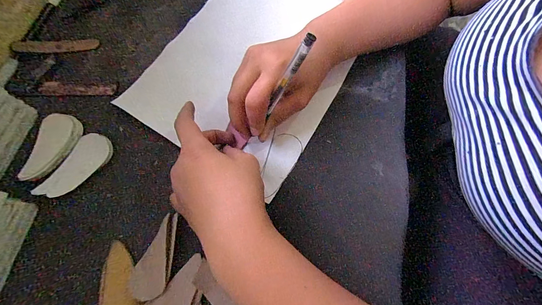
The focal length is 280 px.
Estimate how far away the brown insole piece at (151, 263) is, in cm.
24.6
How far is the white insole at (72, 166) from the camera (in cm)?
26.9
